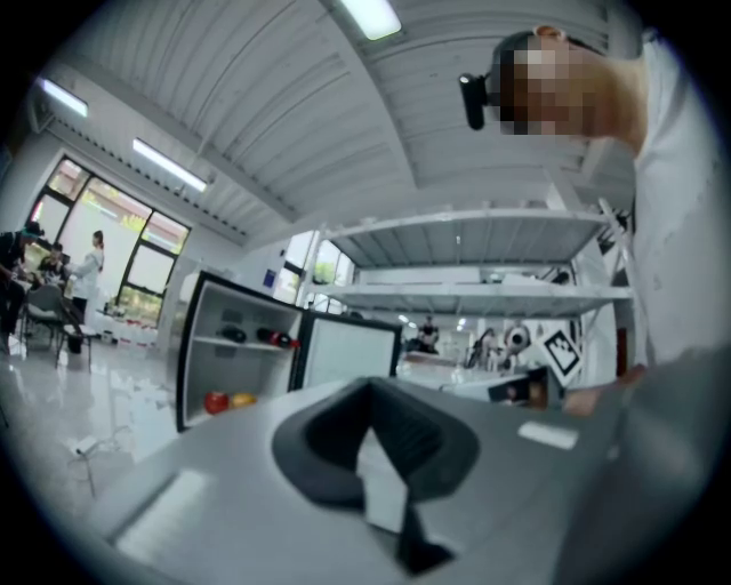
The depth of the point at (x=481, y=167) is 4.4 feet.
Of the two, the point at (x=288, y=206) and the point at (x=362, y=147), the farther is the point at (x=288, y=206).
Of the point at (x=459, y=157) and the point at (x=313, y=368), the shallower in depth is the point at (x=313, y=368).
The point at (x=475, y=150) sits 3.9 feet from the camera.
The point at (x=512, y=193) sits 4.1 feet from the camera.
